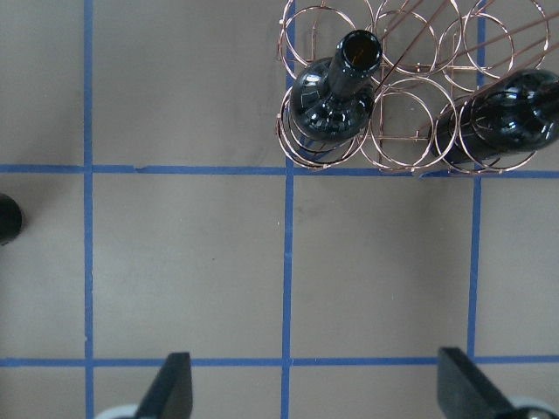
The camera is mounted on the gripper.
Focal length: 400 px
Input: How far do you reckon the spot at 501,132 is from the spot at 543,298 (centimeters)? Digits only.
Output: 29.0
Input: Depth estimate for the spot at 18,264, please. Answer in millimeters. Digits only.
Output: 492
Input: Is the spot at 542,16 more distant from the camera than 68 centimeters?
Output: no
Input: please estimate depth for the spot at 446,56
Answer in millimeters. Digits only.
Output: 501
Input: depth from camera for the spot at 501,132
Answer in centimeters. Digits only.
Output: 35.1
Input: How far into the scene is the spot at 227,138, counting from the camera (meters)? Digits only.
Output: 0.494
